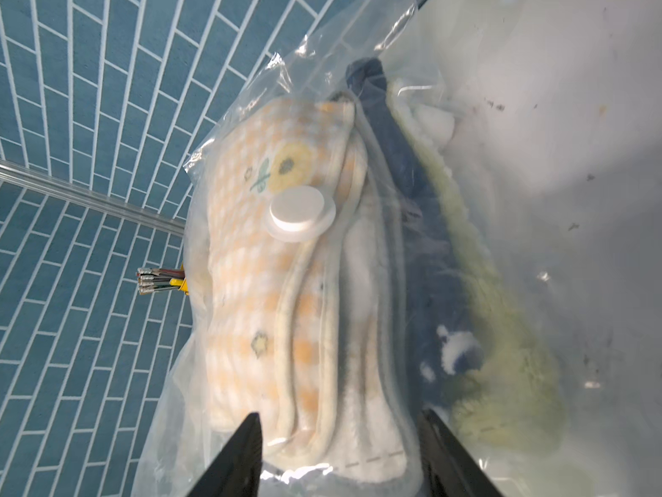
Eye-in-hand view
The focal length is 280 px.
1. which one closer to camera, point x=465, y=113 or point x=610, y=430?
point x=610, y=430
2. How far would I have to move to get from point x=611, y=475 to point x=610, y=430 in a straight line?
20 mm
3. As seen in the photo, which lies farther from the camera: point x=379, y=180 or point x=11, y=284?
point x=11, y=284
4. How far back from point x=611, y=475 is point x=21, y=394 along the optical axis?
443 mm
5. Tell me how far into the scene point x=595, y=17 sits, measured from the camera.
217 mm
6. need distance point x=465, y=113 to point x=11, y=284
932 mm
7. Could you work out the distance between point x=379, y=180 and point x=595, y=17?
198 mm
